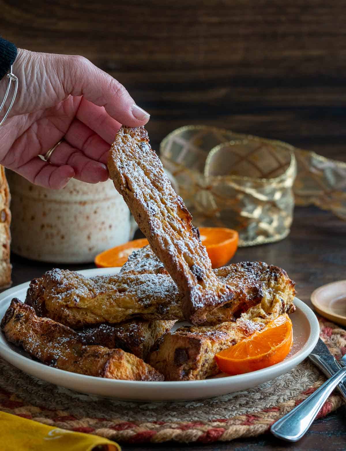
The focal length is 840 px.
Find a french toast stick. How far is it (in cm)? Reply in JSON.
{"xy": [165, 223], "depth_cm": 47.9}
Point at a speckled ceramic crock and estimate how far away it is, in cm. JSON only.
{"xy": [67, 220], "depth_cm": 67.4}
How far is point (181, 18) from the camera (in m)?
0.887
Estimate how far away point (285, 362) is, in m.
0.445
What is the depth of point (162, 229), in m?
0.473
